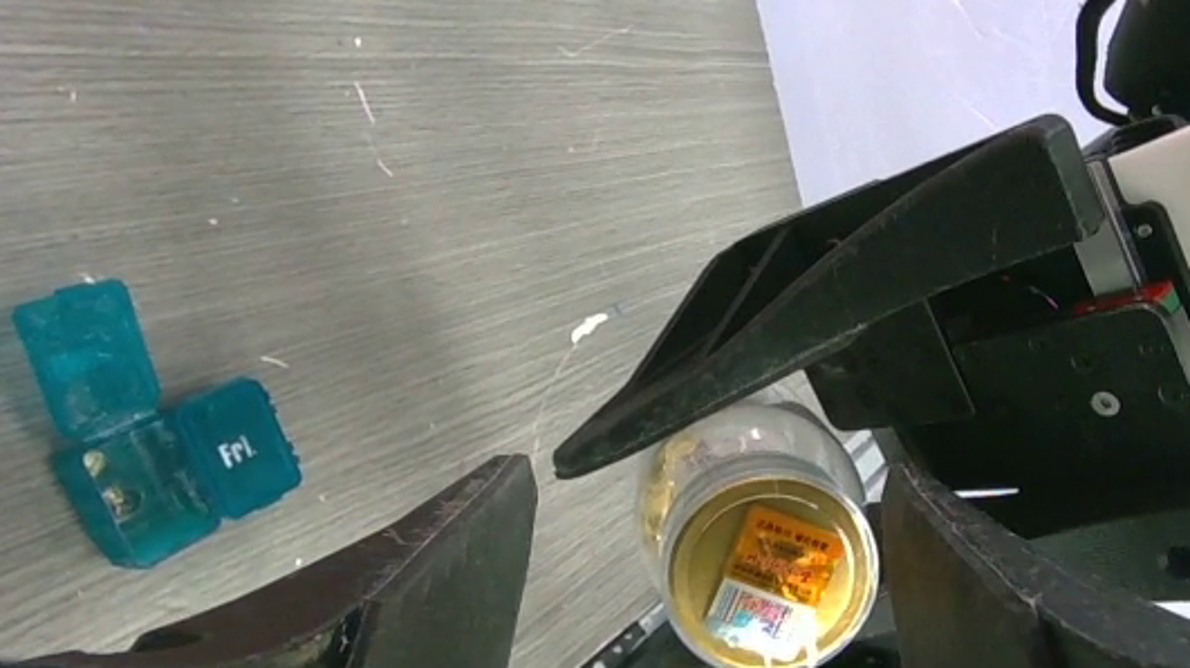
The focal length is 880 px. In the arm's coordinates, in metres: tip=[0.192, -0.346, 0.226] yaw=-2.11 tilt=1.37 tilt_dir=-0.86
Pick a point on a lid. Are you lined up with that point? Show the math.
Lid: pixel (81, 337)
Going straight down, the gripper lands at: (148, 543)
Gap right in the picture ≈ -0.031 m
Gap up in the picture ≈ 0.050 m
Picture right, in the arm's axes = (cos(yaw), sin(yaw)) = (cos(-2.11), sin(-2.11)) = (-0.513, -0.858)
Picture up, in the arm's axes = (-sin(yaw), cos(yaw)) = (0.858, -0.513)
Move = gap right * picture right + gap up * picture up = -0.031 * (-0.513, -0.858) + 0.050 * (0.858, -0.513) = (0.059, 0.001) m
New position = tip + move = (0.192, -0.346) + (0.059, 0.001) = (0.251, -0.345) m
Distance to move = sqrt(0.059^2 + 0.001^2) = 0.059 m
Lined up (within 0.02 m)? 0.059 >= 0.02, so no
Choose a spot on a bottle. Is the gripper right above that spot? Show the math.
Bottle: pixel (758, 545)
Going straight down, the gripper lands at: (148, 543)
Gap right in the picture ≈ 0.015 m
Gap up in the picture ≈ -0.010 m
Picture right, in the arm's axes = (cos(yaw), sin(yaw)) = (cos(-2.11), sin(-2.11)) = (-0.513, -0.858)
Picture up, in the arm's axes = (-sin(yaw), cos(yaw)) = (0.858, -0.513)
Move = gap right * picture right + gap up * picture up = 0.015 * (-0.513, -0.858) + (-0.010) * (0.858, -0.513) = (-0.016, -0.008) m
New position = tip + move = (0.192, -0.346) + (-0.016, -0.008) = (0.176, -0.354) m
Distance to move = sqrt((-0.016)^2 + (-0.008)^2) = 0.018 m
Lined up (within 0.02 m)? 0.018 < 0.02, so yes
